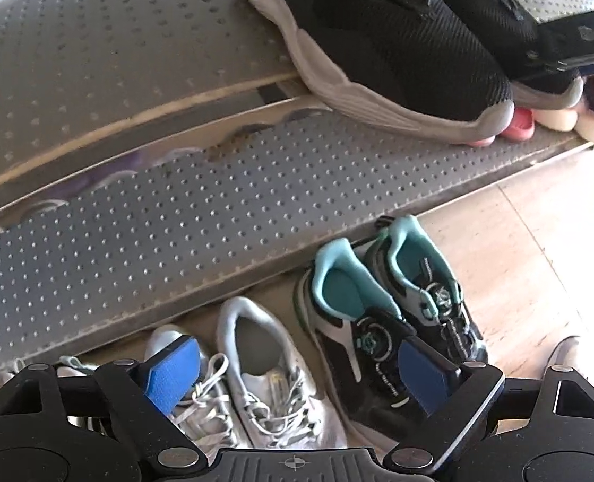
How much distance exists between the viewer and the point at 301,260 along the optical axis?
47.6cm

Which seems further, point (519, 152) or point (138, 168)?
point (519, 152)

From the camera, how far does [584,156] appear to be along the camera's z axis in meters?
0.684

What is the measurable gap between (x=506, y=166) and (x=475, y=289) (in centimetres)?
21.0

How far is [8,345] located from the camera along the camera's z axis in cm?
39.0

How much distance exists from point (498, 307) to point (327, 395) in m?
0.286

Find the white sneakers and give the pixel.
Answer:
(249, 386)

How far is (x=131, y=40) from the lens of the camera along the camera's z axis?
24.7 centimetres

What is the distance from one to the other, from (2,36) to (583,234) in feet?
2.884

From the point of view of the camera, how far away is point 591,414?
0.068m

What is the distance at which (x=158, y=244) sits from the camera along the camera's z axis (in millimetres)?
465

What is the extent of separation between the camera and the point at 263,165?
52.5 cm

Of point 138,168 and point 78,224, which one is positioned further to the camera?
point 78,224

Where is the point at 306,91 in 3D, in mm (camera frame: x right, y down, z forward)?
(6, -93, 238)

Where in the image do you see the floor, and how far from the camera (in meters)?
[556, 248], 0.572 meters

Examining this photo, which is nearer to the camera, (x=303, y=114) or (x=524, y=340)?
(x=303, y=114)

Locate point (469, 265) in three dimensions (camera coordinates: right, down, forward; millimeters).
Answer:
(251, 35, 544)

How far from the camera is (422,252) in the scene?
0.454 metres

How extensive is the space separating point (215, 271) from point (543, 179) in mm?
601
